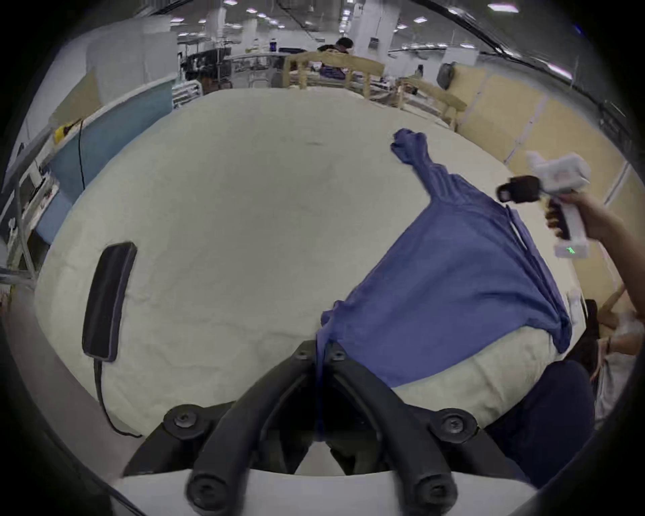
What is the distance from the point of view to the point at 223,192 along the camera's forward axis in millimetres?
224

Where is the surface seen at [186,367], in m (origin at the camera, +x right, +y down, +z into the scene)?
(-0.118, 0.093, 0.121)

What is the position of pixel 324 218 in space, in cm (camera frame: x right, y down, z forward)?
(0.2, -4.8, 22.4)

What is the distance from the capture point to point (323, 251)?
200 millimetres

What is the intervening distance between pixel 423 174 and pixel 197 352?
44.3cm

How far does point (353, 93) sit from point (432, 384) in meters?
1.583

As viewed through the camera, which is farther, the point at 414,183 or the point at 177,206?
the point at 414,183

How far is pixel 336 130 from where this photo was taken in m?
0.381

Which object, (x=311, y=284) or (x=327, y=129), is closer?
(x=311, y=284)

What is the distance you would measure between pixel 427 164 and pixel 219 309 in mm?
454

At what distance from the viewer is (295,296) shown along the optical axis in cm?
17.1

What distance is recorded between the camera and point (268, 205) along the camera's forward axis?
8.73 inches

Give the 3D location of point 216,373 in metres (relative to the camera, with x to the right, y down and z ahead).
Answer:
(-0.088, 0.095, 0.125)

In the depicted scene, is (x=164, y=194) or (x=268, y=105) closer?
(x=164, y=194)

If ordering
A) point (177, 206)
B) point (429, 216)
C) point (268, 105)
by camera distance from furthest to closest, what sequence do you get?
1. point (268, 105)
2. point (429, 216)
3. point (177, 206)

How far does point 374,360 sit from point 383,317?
0.134 feet

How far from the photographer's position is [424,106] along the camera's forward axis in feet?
4.352

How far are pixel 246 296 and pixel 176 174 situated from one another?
256 mm

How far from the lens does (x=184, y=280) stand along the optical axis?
0.159 m

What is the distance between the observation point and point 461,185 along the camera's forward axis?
1.113 ft

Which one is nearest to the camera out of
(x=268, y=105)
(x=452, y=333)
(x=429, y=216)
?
(x=452, y=333)

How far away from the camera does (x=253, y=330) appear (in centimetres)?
15.0

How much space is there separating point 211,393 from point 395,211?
298 millimetres
